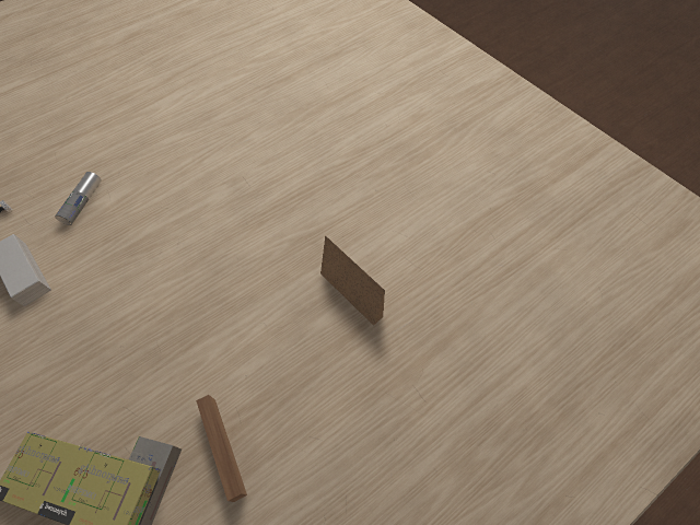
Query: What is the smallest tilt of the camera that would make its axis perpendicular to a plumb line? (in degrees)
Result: 60
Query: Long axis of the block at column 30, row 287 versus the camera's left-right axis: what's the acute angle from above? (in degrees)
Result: 50
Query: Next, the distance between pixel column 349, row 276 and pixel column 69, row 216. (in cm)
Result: 32.4
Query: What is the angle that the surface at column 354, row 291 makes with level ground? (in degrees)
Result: 77
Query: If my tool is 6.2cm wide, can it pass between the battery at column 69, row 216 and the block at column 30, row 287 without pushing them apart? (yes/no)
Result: no
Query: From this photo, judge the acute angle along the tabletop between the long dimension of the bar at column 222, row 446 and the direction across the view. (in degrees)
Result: 64
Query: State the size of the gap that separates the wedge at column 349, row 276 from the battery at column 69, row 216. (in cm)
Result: 28.6
